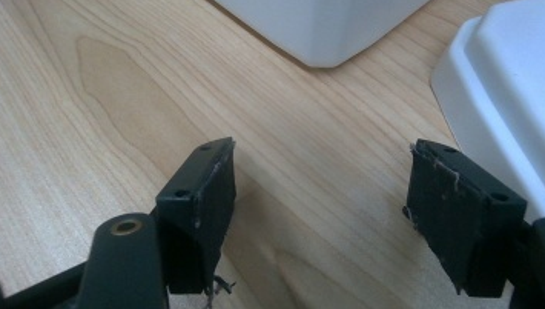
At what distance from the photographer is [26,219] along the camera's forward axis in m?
0.11

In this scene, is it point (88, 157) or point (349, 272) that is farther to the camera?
point (88, 157)

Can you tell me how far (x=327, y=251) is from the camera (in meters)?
0.10

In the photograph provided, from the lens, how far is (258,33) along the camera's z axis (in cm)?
14.0

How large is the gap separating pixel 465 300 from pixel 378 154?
0.05m

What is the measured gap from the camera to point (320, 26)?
109mm

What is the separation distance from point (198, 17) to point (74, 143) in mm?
76

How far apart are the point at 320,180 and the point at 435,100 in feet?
0.19

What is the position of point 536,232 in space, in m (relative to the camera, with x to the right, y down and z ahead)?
(0.049, 0.015, 0.059)

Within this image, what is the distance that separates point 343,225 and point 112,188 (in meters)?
0.08

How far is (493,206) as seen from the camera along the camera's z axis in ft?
0.20

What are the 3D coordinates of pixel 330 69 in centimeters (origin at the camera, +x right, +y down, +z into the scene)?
(2.4, -3.5, 13.5)

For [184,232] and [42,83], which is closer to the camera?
[184,232]

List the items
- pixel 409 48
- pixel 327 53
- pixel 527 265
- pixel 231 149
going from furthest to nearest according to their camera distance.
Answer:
pixel 409 48 > pixel 327 53 > pixel 231 149 > pixel 527 265

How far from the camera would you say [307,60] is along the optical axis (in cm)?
12.5

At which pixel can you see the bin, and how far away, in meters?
(326, 13), 0.104 meters

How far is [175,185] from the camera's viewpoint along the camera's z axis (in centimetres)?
7.1

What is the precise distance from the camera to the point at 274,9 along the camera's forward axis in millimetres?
120
